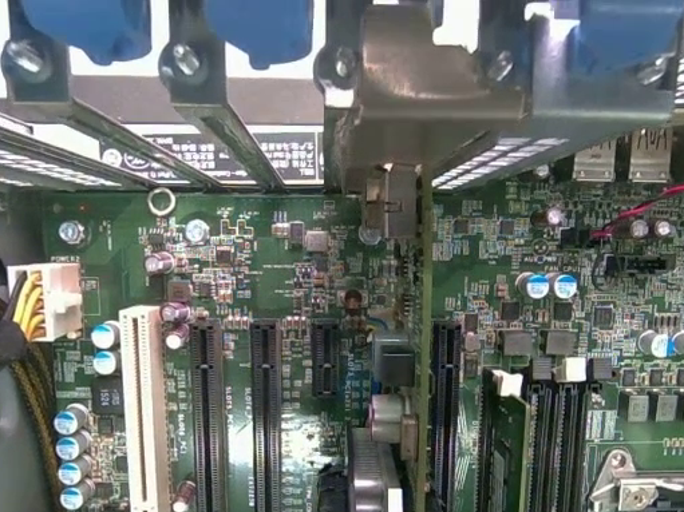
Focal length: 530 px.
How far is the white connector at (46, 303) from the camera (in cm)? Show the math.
Physical span ≈ 2.3 cm
Opposite edges: (44, 264), (48, 341)
Span in pixels = √((48 - 44)² + (341 - 264)²) = 77 px
Distance from the camera = focal length × physical span / span in pixels = 530 × 2.3 / 77 = 15.8 cm
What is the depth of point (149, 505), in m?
0.17
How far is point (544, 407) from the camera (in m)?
0.18
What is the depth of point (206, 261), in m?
0.18
